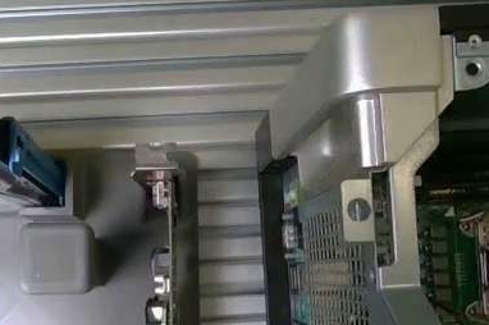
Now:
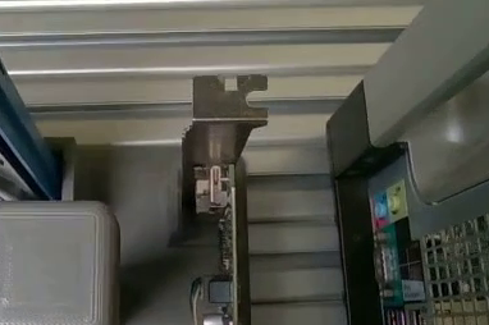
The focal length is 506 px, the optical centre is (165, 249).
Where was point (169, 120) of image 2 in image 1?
[144, 128]
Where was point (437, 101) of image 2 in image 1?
[297, 140]
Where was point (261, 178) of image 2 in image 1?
[209, 171]
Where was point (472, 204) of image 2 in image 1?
[319, 205]
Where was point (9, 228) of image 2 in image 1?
[37, 238]
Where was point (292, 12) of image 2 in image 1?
[236, 41]
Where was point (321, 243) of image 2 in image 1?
[252, 219]
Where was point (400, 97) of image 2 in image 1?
[283, 132]
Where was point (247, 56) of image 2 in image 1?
[201, 78]
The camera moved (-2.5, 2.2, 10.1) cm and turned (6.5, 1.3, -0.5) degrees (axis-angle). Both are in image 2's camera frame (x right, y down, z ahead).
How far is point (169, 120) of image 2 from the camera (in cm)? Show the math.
In image 1: (144, 128)
Lens distortion: small
Without the rotation = (144, 128) rotated by (-6.5, -1.3, 0.5) degrees = (134, 187)
Disparity in y = 187 − 120 = 67 px
Pixels from centre = 187 − 249 = -62 px
Depth = (focal length × move down − pixels from centre × move ahead) ÷ disparity = (506 × 2.2 − (-62) × 10.1) ÷ 67 = (1113.2 − (-626.2)) ÷ 67 = 1739.4 ÷ 67 = 26.0 cm
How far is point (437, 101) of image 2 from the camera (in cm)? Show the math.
In image 1: (297, 140)
Lens distortion: small
Without the rotation = (297, 140) rotated by (-6.5, -1.3, 0.5) degrees = (283, 200)
Disparity in x = 283 − 437 = -154 px
Pixels from centre = 283 − 165 = 118 px
Depth = (focal length × move right − pixels from centre × move ahead) ÷ disparity = (506 × (-2.5) − 118 × 10.1) ÷ (-154) = (-1265 − 1191.8) ÷ (-154) = -2456.8 ÷ (-154) = 16.0 cm
